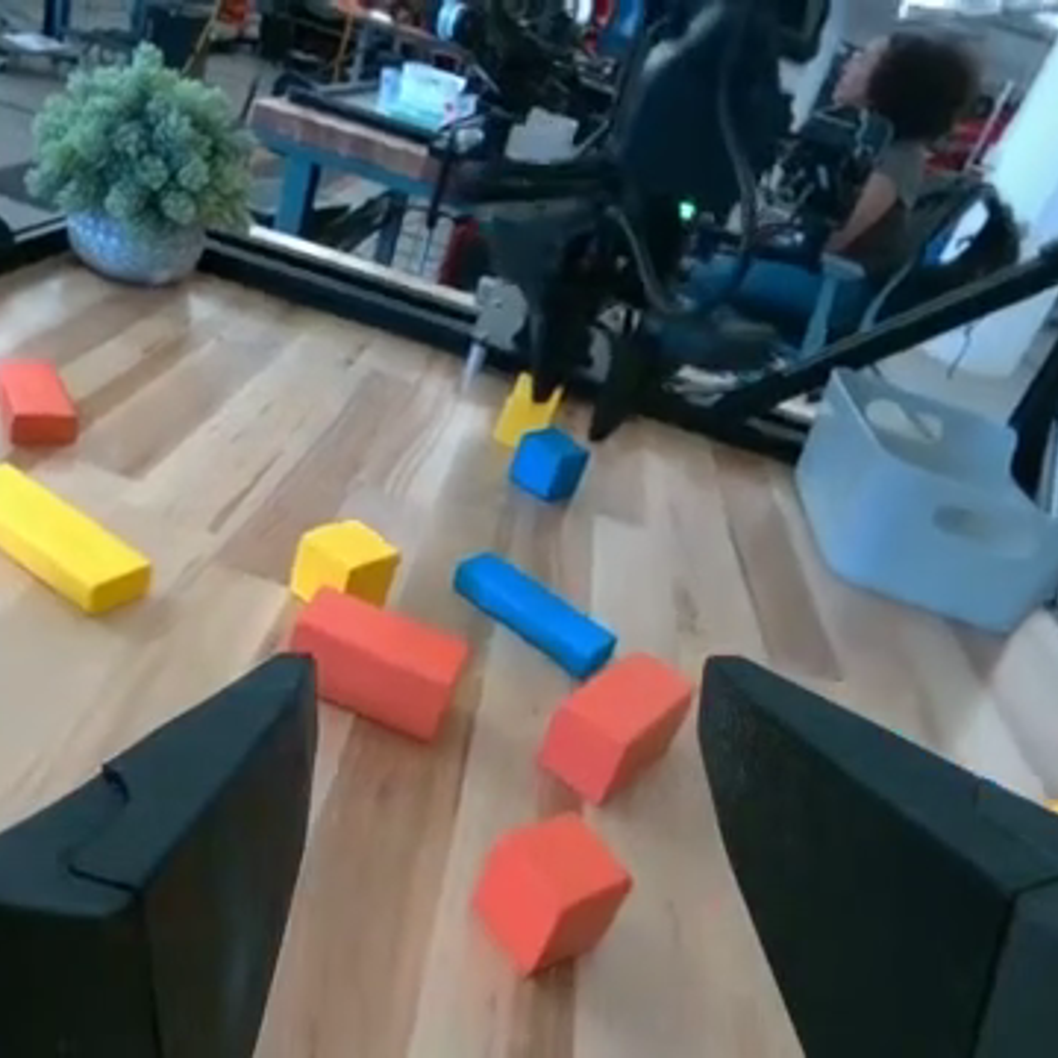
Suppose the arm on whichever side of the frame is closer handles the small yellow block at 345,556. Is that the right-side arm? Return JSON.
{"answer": "no"}
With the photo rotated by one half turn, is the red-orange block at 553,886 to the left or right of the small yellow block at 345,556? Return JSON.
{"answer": "left"}
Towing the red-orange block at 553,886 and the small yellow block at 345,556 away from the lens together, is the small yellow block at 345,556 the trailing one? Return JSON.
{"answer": "no"}
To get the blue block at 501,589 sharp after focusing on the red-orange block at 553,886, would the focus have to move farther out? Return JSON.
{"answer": "yes"}
